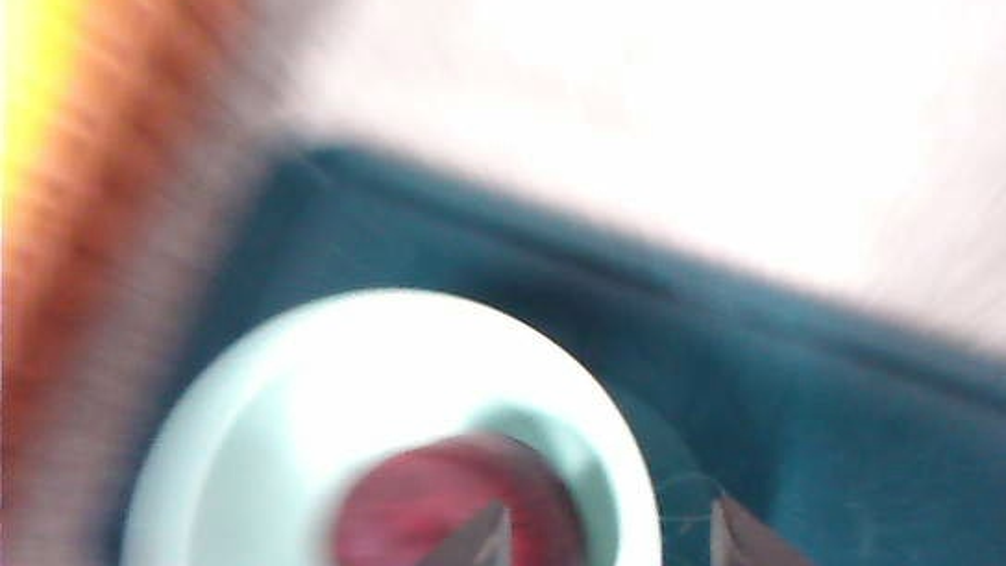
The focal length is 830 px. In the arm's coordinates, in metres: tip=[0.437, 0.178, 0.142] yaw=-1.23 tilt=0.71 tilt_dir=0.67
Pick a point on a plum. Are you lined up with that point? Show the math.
Plum: at (418, 502)
Going straight down, the gripper lands at: (678, 544)
Offset right in the image ≈ -0.059 m
Offset up in the image ≈ 0.009 m
Image right, in the arm's axes = (cos(yaw), sin(yaw)) = (cos(-1.23), sin(-1.23)) = (0.334, -0.942)
Image up, in the arm's axes = (-sin(yaw), cos(yaw)) = (0.942, 0.334)
Move = offset right × image right + offset up × image up = -0.059 × (0.334, -0.942) + 0.009 × (0.942, 0.334) = (-0.011, 0.059) m
Goal = tip + move = (0.437, 0.178) + (-0.011, 0.059) = (0.426, 0.237) m
Distance to move = √((-0.011)² + 0.059²) = 0.060 m
Lined up (within 0.02 m)? 0.060 ≥ 0.02, so no
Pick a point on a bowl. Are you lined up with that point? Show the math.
Bowl: at (241, 533)
Going straight down, the gripper lands at: (678, 544)
Offset right in the image ≈ -0.118 m
Offset up in the image ≈ 0.004 m
Image right, in the arm's axes = (cos(yaw), sin(yaw)) = (cos(-1.23), sin(-1.23)) = (0.334, -0.942)
Image up, in the arm's axes = (-sin(yaw), cos(yaw)) = (0.942, 0.334)
Move = offset right × image right + offset up × image up = -0.118 × (0.334, -0.942) + 0.004 × (0.942, 0.334) = (-0.036, 0.112) m
Goal = tip + move = (0.437, 0.178) + (-0.036, 0.112) = (0.401, 0.290) m
Distance to move = √((-0.036)² + 0.112²) = 0.118 m
Lined up (within 0.02 m)? 0.118 ≥ 0.02, so no
